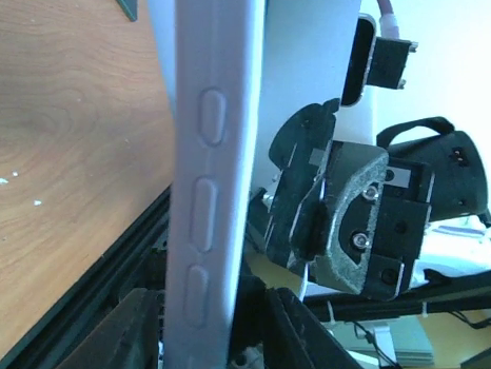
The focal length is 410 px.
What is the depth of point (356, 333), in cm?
76.0
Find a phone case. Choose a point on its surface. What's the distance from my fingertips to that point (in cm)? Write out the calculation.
Where the fingertips would meet: at (211, 313), depth: about 9.5 cm
Phone case: at (207, 173), depth: about 6.6 cm
Ahead = object depth - fingertip depth = 6.6 - 9.5 = -2.9 cm
Right of the fingertips: about -0.1 cm
Down from the fingertips: about -3.3 cm
Distance = sqrt(ahead^2 + right^2 + down^2) = sqrt((-2.9)^2 + (-0.1)^2 + (-3.3)^2) = 4.4 cm
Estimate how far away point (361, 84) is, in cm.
19.1
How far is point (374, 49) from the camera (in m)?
0.188
